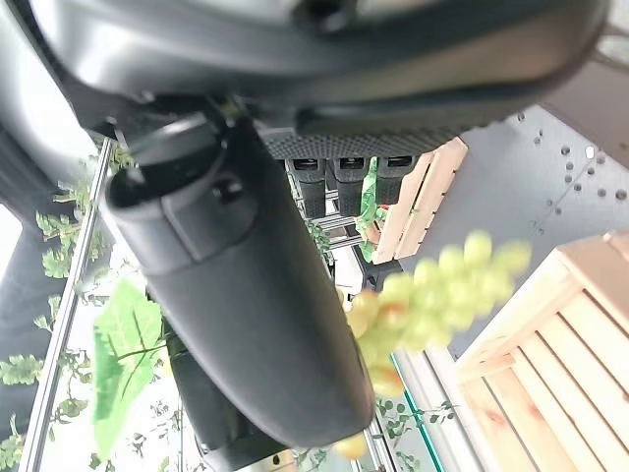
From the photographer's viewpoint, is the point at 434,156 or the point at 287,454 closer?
the point at 287,454

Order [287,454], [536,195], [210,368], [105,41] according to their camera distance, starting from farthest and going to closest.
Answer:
[536,195] > [287,454] > [210,368] > [105,41]

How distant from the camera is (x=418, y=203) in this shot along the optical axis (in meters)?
0.598

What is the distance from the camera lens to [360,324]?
0.161 m

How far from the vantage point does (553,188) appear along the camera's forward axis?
40.4 cm

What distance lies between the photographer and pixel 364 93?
46 mm

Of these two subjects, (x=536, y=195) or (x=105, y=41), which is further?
(x=536, y=195)

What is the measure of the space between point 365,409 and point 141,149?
83mm

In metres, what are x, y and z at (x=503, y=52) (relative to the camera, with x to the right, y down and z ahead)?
(0.027, -0.027, 0.041)

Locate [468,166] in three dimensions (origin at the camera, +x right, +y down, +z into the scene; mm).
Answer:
(289, -145, 552)

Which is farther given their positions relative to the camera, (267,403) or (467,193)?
(467,193)

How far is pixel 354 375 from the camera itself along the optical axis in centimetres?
7.8

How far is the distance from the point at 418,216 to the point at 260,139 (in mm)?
631

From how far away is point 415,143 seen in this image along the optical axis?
7.6 cm

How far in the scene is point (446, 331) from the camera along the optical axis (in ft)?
0.518

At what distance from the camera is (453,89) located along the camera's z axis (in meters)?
0.045

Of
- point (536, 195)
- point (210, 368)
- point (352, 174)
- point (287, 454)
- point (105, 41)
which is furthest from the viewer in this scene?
point (536, 195)

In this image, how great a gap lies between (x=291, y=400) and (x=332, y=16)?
0.234ft

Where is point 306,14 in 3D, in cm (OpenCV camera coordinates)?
(-0.1, -3.0, 3.8)

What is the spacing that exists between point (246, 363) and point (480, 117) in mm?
63

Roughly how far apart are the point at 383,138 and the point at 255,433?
0.716ft

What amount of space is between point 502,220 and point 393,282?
43.4cm

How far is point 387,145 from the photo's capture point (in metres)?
0.079
